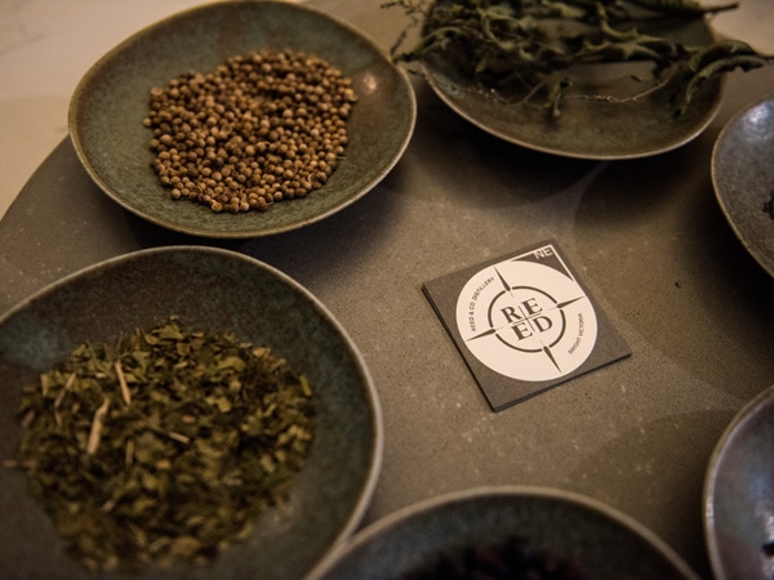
Prompt: Please estimate the real-world length of the herb stem at (97, 427), taking its longest visible dimension.
Response: 2.3 cm

Prompt: Is the pile of coriander seeds small enough across to fit a 6 cm opening?
Response: nope

Prompt: Depth reading at the pile of coriander seeds?
Response: 48.3 cm

